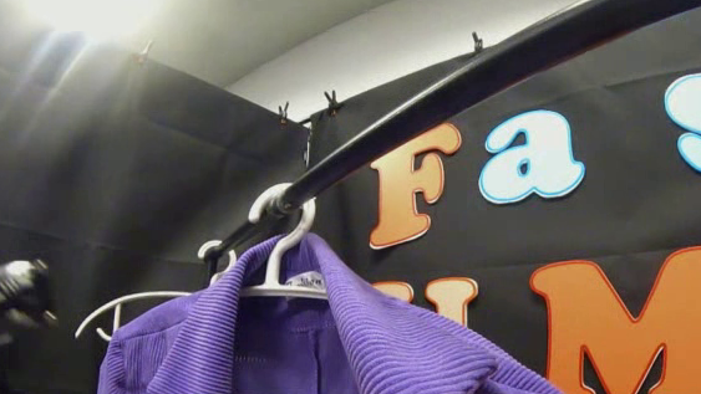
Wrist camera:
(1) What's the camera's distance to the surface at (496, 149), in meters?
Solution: 0.860
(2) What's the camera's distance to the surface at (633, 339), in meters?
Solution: 0.493
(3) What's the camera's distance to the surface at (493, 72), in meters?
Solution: 0.137
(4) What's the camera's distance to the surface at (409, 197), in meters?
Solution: 1.018
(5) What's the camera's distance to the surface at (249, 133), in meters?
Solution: 1.358
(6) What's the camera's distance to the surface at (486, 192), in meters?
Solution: 0.838
